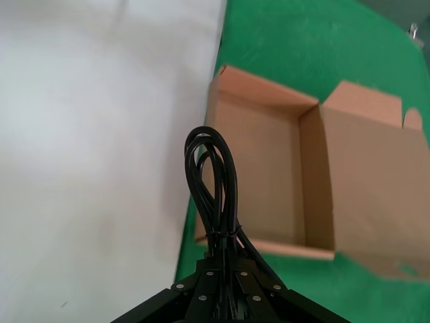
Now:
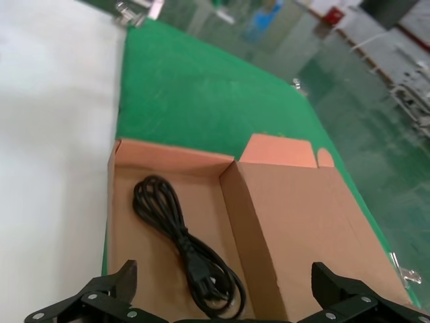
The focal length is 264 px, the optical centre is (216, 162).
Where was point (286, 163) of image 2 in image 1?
[371, 114]
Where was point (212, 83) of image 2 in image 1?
[312, 23]
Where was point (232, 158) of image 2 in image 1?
[316, 101]
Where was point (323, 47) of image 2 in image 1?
out of view
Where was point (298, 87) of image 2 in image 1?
[414, 35]
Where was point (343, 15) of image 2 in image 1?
out of view
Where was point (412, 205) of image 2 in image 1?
out of view
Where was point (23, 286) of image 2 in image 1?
[145, 165]
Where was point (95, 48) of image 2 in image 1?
out of view
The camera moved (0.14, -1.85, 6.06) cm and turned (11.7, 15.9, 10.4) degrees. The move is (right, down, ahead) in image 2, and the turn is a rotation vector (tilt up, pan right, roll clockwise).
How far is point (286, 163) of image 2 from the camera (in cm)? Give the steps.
Match in image 1: (371, 114)
Lens distortion: small
Without the rotation = (371, 114) rotated by (-11.7, -15.9, -10.4) degrees = (277, 153)
Parallax in y = 153 - 163 = -10 px
Pixels from centre = 153 - 162 = -9 px
Depth = (focal length * move down - pixels from centre * move ahead) / parallax = (264 * (-1.85) - (-9) * 6.06) / (-10) = (-488.4 - (-54.54)) / (-10) = -433.86 / (-10) = 43.4 cm
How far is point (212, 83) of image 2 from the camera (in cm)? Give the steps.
Match in image 1: (312, 23)
Lens distortion: small
Without the rotation = (312, 23) rotated by (-11.7, -15.9, -10.4) degrees = (212, 84)
Parallax in y = 84 - 83 = 1 px, too small to triangulate
Depth by eye: about 61.1 cm
